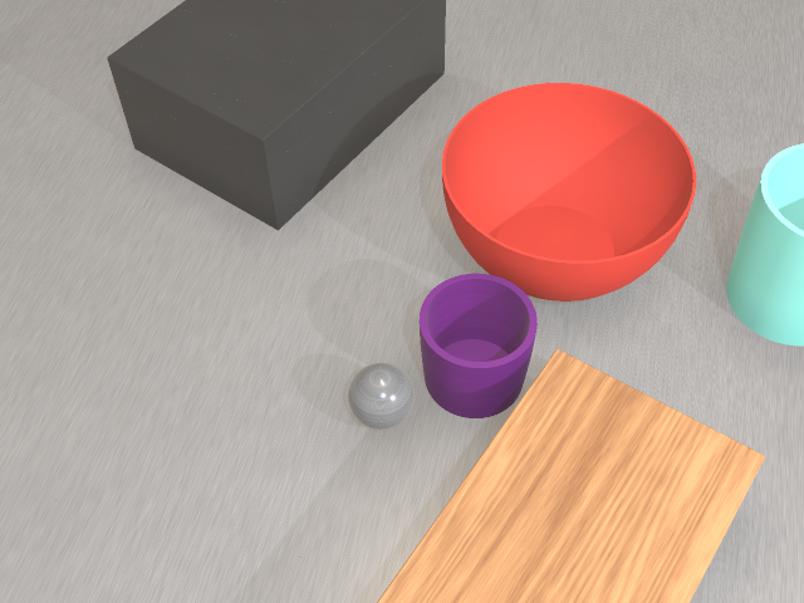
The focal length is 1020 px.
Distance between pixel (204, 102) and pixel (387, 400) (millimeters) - 254 mm
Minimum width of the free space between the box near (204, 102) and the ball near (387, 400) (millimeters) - 157 mm
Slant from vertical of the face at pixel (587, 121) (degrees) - 14°
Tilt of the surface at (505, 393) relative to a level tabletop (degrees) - 86°
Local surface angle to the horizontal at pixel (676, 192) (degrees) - 76°
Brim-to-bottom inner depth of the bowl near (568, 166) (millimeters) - 85 mm
